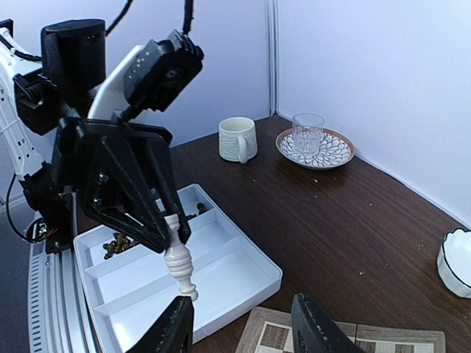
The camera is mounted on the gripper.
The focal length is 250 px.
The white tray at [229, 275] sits 295 millimetres from the gripper's fingertips.
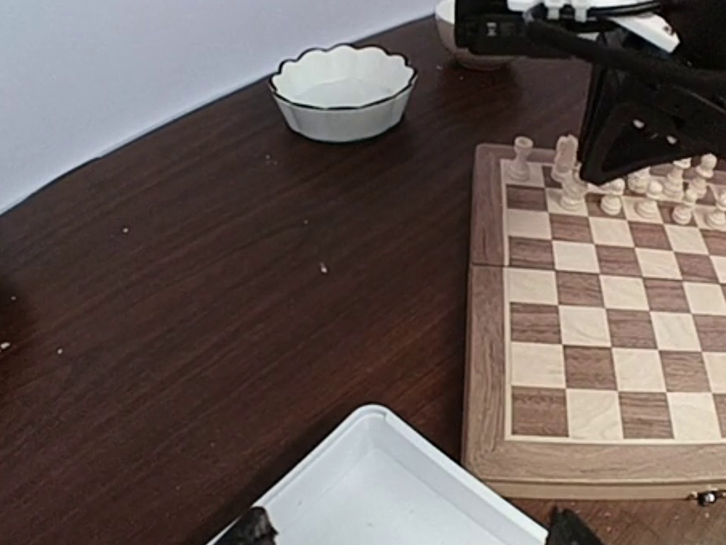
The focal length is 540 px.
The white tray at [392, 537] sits 174 millimetres from the gripper's fingertips.
